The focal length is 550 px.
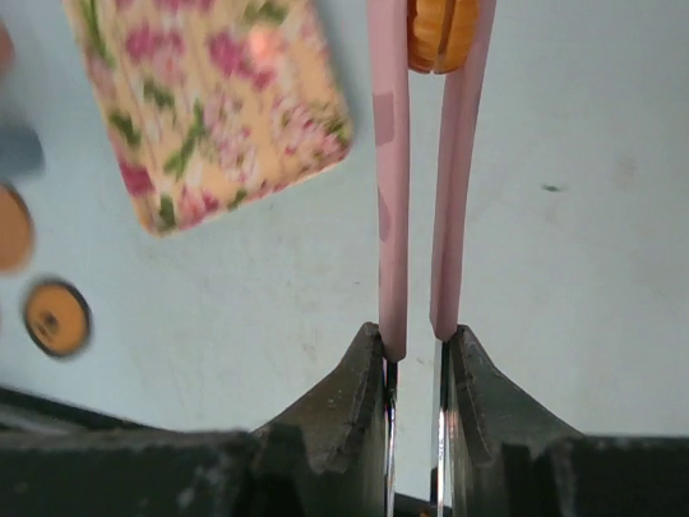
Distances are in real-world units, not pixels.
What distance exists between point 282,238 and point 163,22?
0.200 meters

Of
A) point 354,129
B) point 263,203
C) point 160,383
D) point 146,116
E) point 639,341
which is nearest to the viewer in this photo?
point 639,341

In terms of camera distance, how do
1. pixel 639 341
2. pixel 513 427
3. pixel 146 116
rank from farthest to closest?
pixel 146 116
pixel 639 341
pixel 513 427

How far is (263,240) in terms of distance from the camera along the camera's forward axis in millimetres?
461

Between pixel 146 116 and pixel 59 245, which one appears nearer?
pixel 146 116

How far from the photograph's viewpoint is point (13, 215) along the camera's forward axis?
57.9 centimetres

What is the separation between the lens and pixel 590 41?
1.084 feet

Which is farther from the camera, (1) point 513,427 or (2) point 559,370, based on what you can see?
(2) point 559,370

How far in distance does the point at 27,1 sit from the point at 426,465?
53.7 cm

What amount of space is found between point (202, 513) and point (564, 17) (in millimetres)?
377

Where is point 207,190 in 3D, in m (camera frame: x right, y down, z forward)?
(-0.111, -0.056, 0.475)

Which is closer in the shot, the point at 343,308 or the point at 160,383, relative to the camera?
the point at 343,308

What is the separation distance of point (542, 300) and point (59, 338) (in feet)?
1.548

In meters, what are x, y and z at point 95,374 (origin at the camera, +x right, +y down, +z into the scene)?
(-0.240, 0.114, 0.570)

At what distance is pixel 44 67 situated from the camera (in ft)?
1.772

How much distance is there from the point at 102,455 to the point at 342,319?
15.96 inches

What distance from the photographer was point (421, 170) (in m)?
0.391

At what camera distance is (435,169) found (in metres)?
0.387

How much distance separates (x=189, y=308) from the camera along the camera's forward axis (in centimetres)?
50.5

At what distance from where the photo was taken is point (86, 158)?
0.534m

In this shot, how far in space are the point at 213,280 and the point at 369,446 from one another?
435 mm

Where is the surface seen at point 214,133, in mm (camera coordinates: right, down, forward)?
(-102, -101, 462)

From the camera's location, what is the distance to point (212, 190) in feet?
1.551
